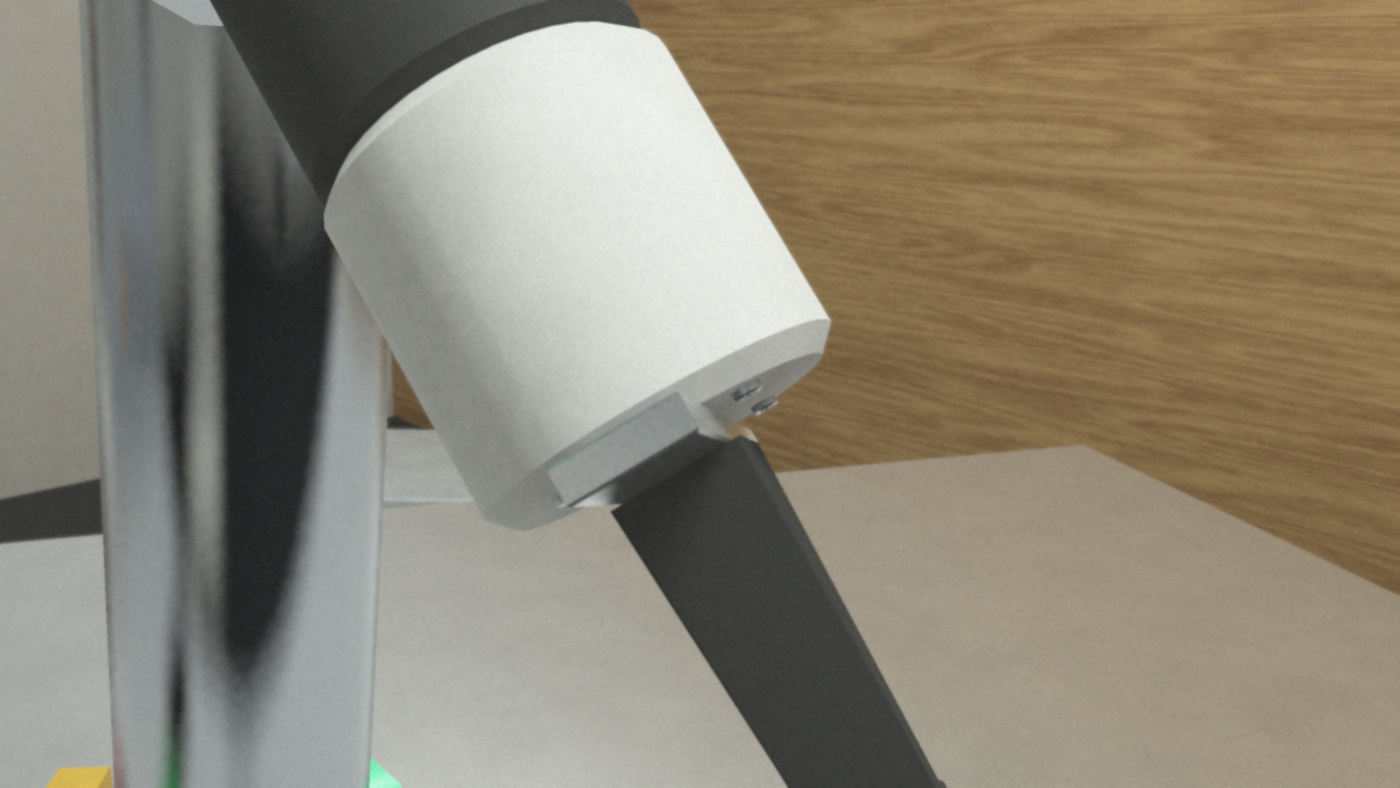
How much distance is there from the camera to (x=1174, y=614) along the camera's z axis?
103.7 cm

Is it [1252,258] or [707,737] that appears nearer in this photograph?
[707,737]

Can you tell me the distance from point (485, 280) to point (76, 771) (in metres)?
0.665

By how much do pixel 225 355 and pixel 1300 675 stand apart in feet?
2.789

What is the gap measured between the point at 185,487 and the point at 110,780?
1.515 feet

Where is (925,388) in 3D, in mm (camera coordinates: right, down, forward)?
(495, -12, 2826)

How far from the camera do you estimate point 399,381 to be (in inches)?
169.65

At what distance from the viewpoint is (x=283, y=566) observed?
1.230 feet

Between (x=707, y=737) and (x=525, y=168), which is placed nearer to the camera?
(x=525, y=168)

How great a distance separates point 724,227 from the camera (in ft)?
0.637

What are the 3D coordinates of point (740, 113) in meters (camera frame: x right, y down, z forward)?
(0.096, -0.668, 3.063)

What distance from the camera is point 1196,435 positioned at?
2415 mm

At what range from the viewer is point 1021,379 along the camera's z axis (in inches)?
104.53

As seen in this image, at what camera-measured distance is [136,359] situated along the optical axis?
1.140ft

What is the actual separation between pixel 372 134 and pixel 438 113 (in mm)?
13

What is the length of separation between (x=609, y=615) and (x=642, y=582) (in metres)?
0.069

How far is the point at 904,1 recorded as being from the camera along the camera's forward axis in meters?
2.696

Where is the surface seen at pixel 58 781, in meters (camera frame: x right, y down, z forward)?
(-0.356, 0.215, 0.714)

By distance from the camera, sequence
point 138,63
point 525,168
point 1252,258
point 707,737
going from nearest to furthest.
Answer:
point 525,168 < point 138,63 < point 707,737 < point 1252,258

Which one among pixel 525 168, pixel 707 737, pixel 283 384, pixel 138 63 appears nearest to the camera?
pixel 525 168

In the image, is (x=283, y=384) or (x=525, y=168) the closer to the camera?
(x=525, y=168)

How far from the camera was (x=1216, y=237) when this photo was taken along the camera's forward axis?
2325 millimetres

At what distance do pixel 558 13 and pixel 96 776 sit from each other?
667mm
